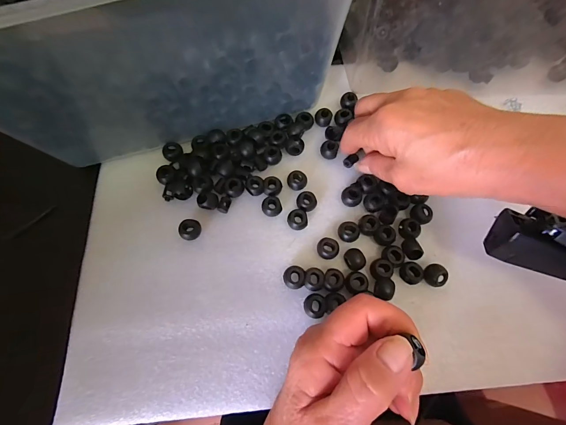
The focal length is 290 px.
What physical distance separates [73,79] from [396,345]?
0.268m

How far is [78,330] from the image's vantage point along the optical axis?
25.7 cm

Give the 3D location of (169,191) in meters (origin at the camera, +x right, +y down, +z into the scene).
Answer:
(-0.111, -0.020, 0.287)

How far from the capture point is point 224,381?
0.740ft

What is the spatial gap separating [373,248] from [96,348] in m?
0.255

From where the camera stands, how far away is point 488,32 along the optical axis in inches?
14.28

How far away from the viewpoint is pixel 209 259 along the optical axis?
26.4cm

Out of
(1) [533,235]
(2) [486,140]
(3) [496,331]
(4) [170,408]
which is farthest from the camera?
(3) [496,331]

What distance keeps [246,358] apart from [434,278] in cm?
16.7

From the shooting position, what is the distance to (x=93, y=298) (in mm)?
264

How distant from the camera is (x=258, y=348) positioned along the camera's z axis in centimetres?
23.3

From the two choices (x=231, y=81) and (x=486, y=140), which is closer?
(x=486, y=140)

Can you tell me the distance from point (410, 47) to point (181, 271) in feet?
1.230

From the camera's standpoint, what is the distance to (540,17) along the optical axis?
0.401 meters

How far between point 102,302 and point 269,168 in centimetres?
19.6

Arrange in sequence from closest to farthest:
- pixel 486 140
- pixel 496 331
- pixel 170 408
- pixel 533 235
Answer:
pixel 486 140 < pixel 533 235 < pixel 170 408 < pixel 496 331

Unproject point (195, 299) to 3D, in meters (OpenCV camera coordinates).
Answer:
(-0.075, 0.075, 0.251)

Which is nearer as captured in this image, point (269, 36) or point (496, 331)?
point (269, 36)

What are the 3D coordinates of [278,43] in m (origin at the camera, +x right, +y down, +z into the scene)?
(-0.003, -0.129, 0.225)

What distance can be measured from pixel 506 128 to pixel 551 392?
1622 millimetres

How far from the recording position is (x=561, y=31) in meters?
0.396

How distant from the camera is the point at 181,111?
0.262 meters
